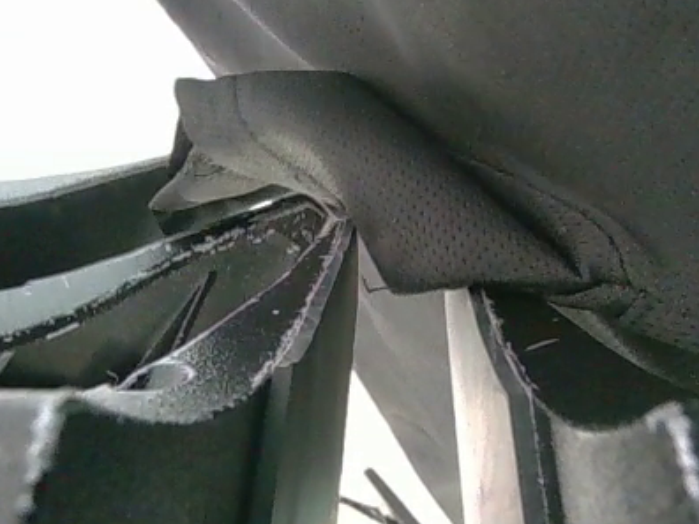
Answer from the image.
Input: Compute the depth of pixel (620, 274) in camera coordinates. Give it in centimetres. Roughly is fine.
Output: 12 centimetres.
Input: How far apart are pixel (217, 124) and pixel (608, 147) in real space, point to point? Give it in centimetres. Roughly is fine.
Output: 9 centimetres.
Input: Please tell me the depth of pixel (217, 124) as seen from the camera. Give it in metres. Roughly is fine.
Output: 0.16 metres.
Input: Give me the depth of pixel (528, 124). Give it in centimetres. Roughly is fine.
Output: 12 centimetres.
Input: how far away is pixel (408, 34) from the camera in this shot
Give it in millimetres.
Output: 135 millimetres.
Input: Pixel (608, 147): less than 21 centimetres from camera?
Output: Yes.
